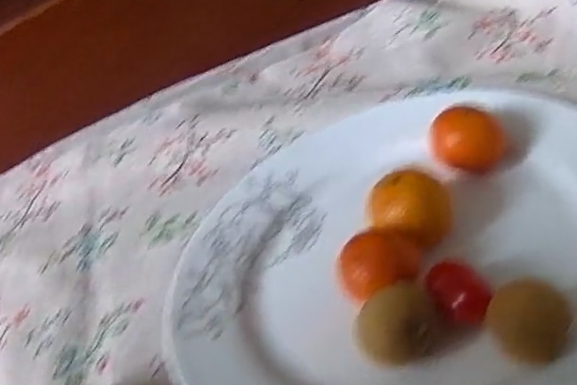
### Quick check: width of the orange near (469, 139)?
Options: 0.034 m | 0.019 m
0.034 m

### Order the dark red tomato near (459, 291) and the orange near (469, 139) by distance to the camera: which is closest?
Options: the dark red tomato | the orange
the dark red tomato

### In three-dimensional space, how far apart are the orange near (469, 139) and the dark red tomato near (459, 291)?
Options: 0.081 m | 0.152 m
0.081 m

